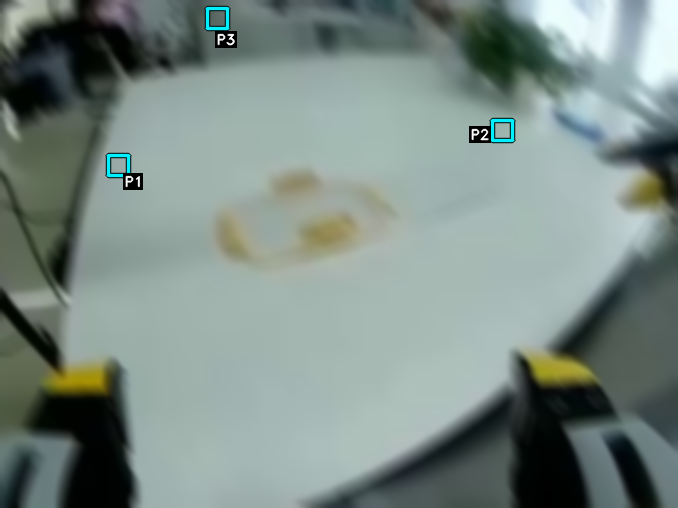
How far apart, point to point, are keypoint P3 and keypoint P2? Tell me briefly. Looks like 212.0 cm.
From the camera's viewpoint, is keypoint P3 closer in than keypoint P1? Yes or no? no
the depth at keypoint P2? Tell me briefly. Somewhere near 67.7 cm.
